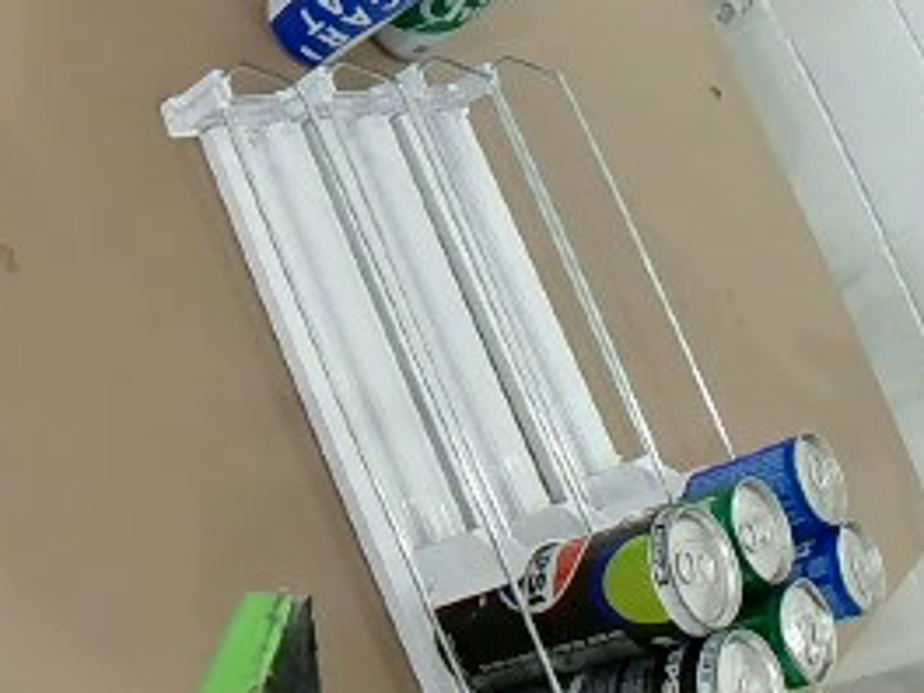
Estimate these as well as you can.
Prompt: I need to know whether the black can at [645, 586] is too wide for fingers that open to 100 millimeters. Is it? Yes or no?
Response: no

Prompt: Compared to the blue-and-white can at [799, 467], which way vertically is the black can at [645, 586] in the image, down or up?
Response: down

Prompt: In comparison with the blue-and-white can at [799, 467], is the black can at [645, 586] positioned left or right in the photo?
Response: left

Prompt: In the wrist camera image, does the rack at [393, 204] need to be moved right or left to be at the blue-and-white can at [799, 467]?
Response: right

Prompt: Should the black can at [645, 586] go down or up in the frame in order to reach the rack at [393, 204]?
Response: up

